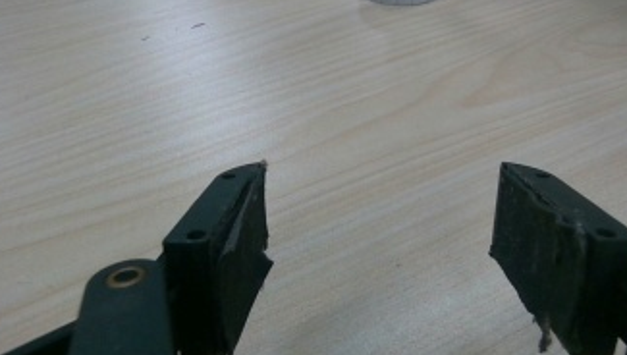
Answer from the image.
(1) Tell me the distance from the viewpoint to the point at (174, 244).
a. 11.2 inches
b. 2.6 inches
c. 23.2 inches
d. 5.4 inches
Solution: b.
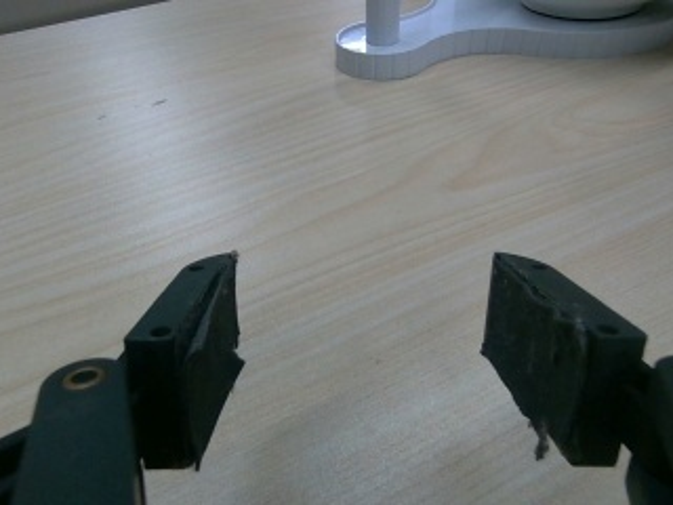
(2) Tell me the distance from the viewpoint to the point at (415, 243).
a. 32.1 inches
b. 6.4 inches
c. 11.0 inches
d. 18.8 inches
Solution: b.
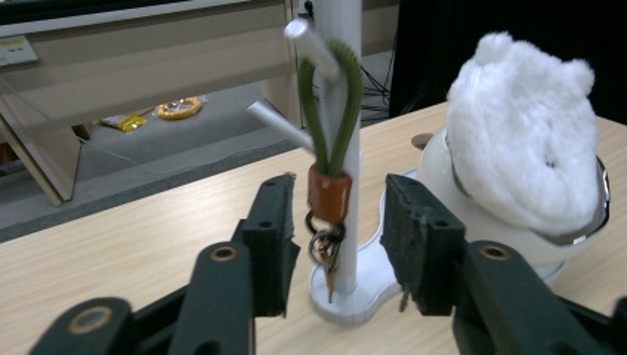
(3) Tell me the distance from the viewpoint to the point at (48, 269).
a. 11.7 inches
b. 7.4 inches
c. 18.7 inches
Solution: a.
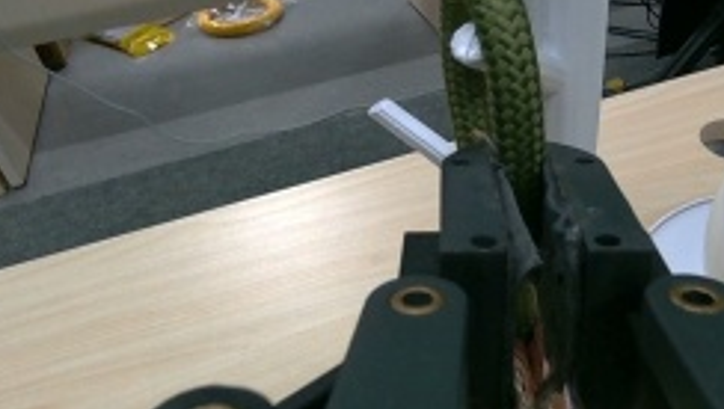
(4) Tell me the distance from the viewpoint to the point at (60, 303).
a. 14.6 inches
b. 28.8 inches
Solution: a.
